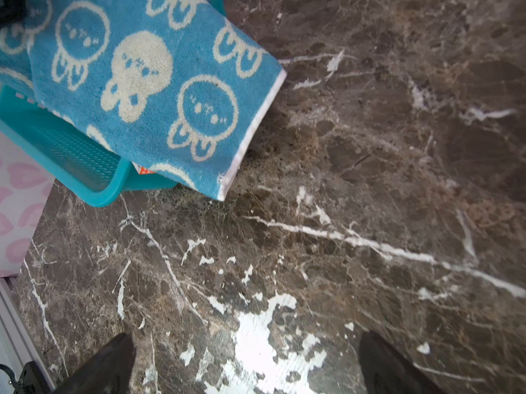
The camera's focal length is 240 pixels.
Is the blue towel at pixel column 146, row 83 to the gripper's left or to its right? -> Left
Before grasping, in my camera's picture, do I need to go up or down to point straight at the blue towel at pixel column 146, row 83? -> Up
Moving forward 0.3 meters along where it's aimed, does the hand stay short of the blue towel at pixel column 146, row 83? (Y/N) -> N
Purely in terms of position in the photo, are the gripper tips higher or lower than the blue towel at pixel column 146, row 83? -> Lower
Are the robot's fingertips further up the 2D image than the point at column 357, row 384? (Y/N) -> Y
